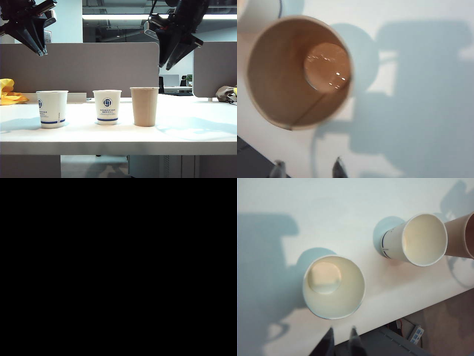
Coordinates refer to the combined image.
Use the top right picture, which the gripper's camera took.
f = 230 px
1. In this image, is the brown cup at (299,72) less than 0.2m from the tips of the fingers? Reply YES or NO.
YES
